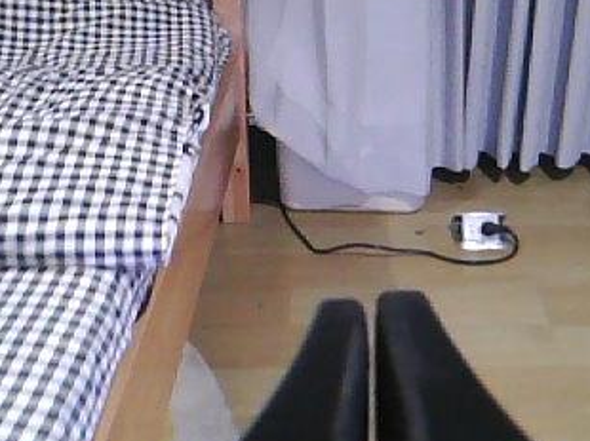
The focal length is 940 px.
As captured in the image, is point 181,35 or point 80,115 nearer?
point 80,115

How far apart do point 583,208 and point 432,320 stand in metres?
2.087

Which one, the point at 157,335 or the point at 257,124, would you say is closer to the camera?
the point at 157,335

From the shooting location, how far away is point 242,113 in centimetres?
195.1

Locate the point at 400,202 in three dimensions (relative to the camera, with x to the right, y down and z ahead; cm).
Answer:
(23.3, -3.9, 207.1)

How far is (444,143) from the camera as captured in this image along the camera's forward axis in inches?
84.95

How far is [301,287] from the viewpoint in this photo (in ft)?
6.013

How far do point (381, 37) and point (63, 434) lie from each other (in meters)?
1.280

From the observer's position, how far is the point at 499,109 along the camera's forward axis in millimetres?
2146

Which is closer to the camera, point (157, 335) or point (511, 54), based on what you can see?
point (157, 335)

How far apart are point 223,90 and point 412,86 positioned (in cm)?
47.0

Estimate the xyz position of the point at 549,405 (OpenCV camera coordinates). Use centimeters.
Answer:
(40.8, 29.6, 152.9)

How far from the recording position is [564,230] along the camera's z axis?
2.013 metres

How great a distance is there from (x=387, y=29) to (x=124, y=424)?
1159 mm

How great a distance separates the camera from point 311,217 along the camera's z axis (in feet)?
6.816

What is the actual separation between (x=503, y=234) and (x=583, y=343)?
14.61 inches

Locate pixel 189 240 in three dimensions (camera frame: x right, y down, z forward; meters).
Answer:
(-0.145, 0.026, 1.333)

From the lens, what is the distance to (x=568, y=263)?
1903 millimetres

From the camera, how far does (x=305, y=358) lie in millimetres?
103

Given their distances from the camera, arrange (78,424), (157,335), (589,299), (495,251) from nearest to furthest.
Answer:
(78,424)
(157,335)
(589,299)
(495,251)

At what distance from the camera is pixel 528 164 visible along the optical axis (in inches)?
85.52

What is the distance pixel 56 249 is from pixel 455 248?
1.108 metres

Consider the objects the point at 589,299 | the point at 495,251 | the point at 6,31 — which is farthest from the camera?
the point at 495,251
